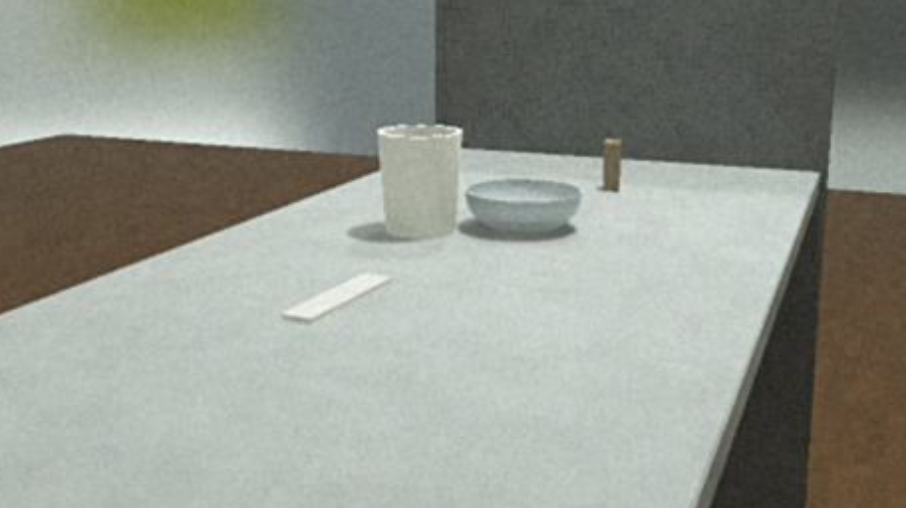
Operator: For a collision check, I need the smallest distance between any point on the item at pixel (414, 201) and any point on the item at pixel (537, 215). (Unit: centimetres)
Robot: 0.9
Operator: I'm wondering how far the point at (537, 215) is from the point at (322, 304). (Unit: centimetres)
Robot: 29.5
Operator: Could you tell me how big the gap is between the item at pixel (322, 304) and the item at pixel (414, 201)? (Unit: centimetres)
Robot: 14.7
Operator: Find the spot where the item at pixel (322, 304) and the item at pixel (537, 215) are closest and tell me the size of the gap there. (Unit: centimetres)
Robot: 18.4
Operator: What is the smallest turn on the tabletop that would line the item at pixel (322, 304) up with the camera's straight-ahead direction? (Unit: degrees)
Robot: 26
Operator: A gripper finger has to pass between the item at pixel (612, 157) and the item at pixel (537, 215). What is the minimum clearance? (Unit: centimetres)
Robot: 15.9
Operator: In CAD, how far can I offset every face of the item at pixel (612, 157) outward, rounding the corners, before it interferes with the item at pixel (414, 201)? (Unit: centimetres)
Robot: 25.9
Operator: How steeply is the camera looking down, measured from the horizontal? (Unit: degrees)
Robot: 15
